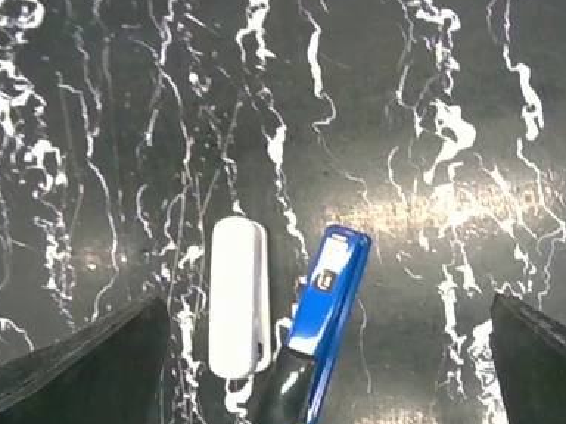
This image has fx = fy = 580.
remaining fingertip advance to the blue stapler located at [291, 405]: 2.6 inches.
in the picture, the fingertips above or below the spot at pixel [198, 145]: Below.
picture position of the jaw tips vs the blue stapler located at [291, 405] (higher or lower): Higher.
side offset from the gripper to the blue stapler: Left by 0.9 inches.
